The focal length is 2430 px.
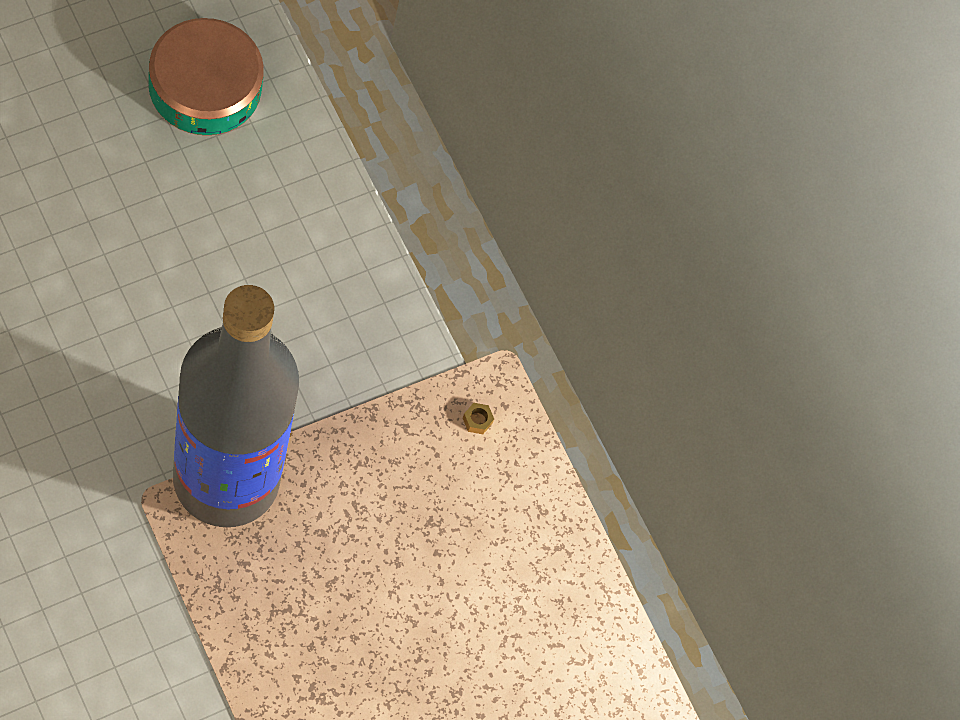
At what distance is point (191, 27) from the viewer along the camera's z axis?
181.6 cm

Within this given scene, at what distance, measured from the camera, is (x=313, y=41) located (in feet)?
9.30

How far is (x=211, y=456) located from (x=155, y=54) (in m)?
0.37

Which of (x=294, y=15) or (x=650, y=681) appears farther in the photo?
(x=294, y=15)

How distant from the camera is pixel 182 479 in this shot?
1664 mm

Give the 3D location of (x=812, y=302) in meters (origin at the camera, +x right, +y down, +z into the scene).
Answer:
(0.282, -0.049, 2.061)

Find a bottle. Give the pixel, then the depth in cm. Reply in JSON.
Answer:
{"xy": [234, 414], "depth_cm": 152.4}

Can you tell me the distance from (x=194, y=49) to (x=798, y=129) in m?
0.50

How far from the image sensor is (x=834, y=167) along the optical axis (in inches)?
75.97

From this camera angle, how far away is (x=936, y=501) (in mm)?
1987

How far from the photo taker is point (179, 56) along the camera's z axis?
5.922 ft

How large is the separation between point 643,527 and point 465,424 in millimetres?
934

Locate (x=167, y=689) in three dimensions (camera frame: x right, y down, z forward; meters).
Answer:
(-0.213, 0.225, 1.659)

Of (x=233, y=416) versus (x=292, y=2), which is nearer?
(x=233, y=416)

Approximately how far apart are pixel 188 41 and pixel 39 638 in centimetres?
46.1

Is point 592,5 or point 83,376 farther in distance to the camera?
point 592,5

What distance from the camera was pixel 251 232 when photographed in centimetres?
179.8

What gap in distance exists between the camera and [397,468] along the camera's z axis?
174.2cm
